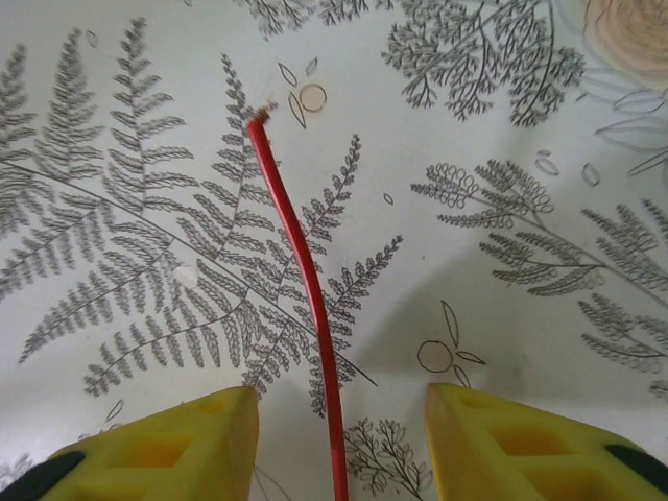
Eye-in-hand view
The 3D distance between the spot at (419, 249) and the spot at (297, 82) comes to 5.4cm.
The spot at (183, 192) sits 11.0cm from the camera.
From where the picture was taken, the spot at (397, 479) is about 10.0cm away.
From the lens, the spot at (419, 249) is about 10.2cm away.
